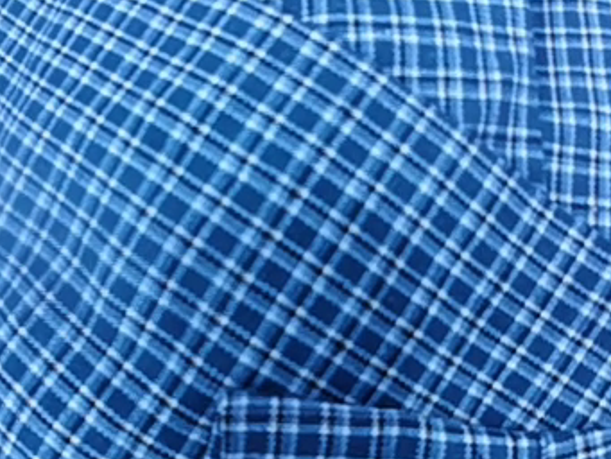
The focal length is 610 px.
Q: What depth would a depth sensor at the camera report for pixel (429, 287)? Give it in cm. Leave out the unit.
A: 9.0
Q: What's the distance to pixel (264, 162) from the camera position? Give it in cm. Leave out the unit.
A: 8.9
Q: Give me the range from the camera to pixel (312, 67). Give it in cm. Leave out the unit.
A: 9.1
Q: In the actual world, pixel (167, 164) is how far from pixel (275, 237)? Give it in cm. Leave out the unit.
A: 2.1
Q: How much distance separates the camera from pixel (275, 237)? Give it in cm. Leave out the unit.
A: 8.8
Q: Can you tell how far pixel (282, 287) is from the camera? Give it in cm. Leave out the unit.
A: 8.8
